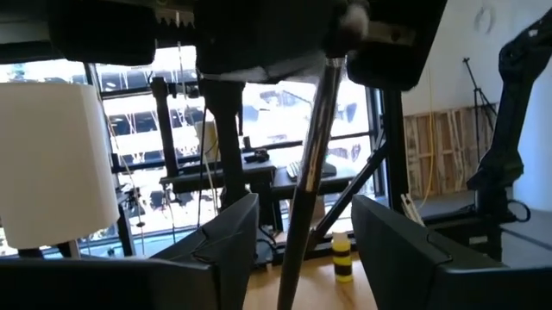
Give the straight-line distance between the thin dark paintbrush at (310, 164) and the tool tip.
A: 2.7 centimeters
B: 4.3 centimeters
A
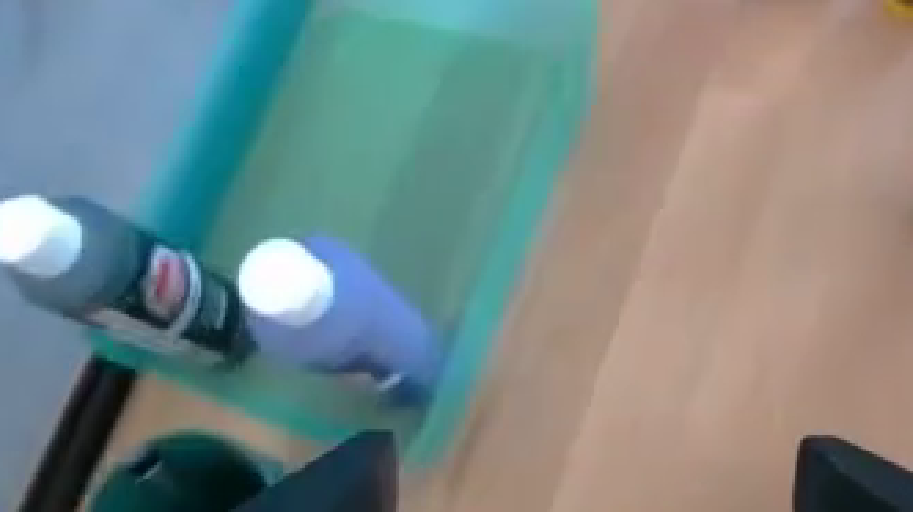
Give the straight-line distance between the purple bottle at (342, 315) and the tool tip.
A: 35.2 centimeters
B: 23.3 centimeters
B
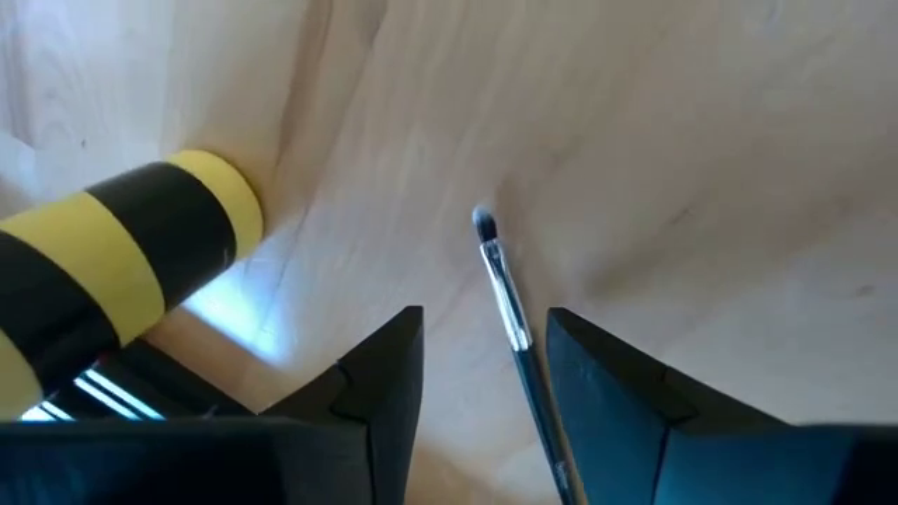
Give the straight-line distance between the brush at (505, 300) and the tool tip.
0.8 centimeters
